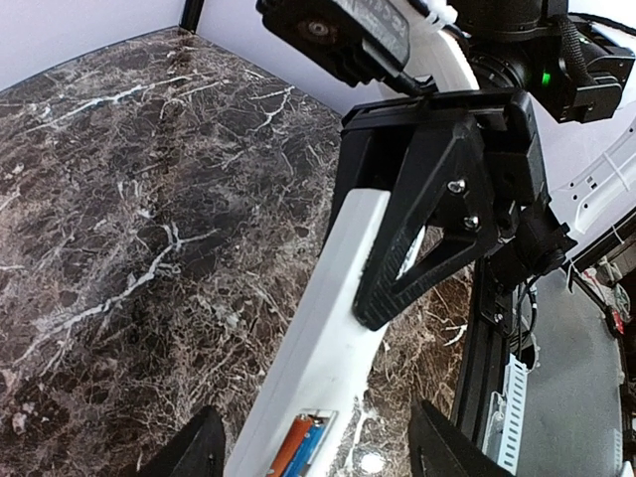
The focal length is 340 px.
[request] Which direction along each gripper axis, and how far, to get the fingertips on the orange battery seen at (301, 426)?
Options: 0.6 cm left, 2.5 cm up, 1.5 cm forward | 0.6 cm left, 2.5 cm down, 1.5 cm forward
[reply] 0.6 cm left, 2.5 cm down, 1.5 cm forward
